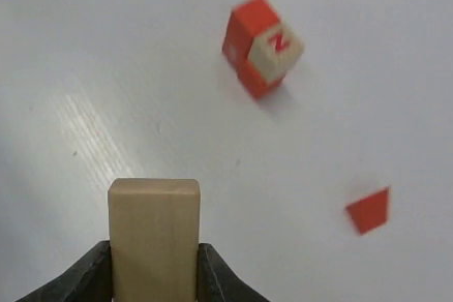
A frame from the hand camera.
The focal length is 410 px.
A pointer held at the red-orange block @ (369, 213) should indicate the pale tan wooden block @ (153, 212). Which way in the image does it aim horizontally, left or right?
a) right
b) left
b)
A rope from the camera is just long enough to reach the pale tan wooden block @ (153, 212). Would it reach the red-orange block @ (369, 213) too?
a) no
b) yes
a)
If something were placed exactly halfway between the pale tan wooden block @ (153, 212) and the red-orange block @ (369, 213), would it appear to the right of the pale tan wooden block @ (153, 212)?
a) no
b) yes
b)
